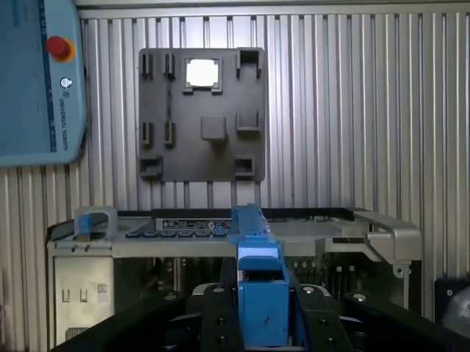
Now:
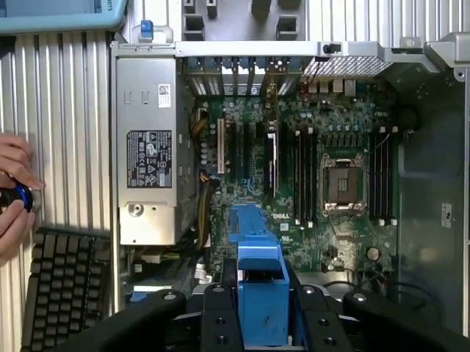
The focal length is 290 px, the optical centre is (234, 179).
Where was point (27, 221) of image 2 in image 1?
out of view
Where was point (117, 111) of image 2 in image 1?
[56, 308]
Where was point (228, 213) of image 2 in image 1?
hidden
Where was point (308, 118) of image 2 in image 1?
hidden
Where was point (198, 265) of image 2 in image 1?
out of view
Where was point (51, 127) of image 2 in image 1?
[11, 256]
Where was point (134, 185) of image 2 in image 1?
out of view
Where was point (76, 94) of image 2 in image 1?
[36, 223]
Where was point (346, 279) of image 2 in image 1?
out of view
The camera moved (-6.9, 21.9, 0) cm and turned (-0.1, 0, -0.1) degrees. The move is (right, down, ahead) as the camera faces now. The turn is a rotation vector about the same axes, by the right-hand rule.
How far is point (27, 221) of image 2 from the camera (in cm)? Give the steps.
Same point in image 1: out of view, so can't triangulate
Depth ≈ 46.0 cm
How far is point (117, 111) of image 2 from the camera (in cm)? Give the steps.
Same point in image 1: (56, 308)
Lens distortion: small
With the camera's turn undone = (56, 308) rotated by (0.1, 0, 0.1) degrees = (56, 307)
Shift in y = 307 − 111 = 196 px
Pixels from centre = 307 − 179 = 128 px
Depth = (focal length × move down − pixels from centre × move ahead) ÷ shift = (290 × 21.9 − 128 × 0) ÷ 196 = (6351 − 0) ÷ 196 = 6351 ÷ 196 = 32.4 cm
